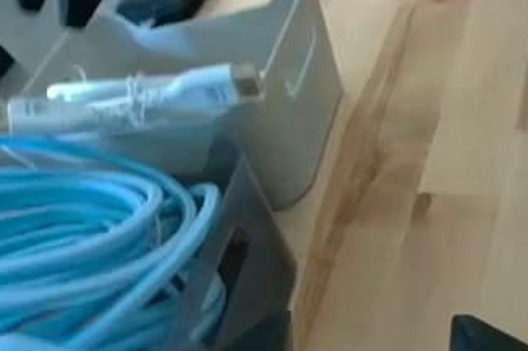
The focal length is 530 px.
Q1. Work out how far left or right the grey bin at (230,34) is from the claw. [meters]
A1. left 0.076

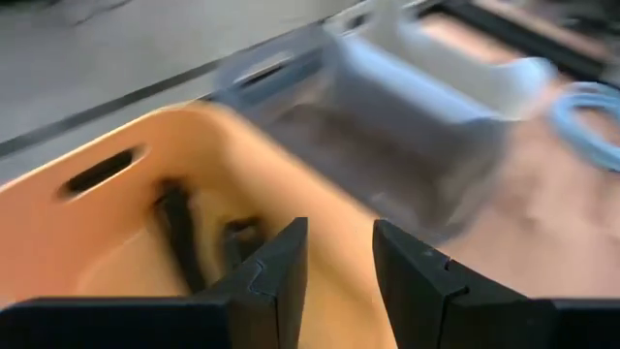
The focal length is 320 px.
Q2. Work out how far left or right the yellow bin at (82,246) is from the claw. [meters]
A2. left 0.152

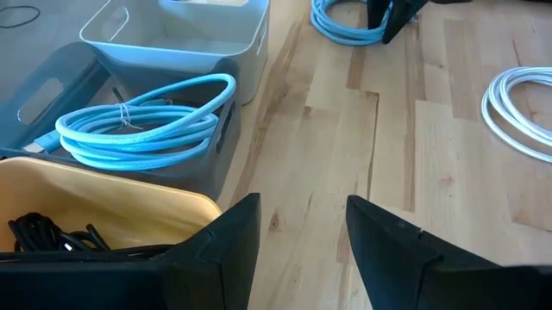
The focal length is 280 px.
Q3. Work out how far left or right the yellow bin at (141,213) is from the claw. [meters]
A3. left 0.127

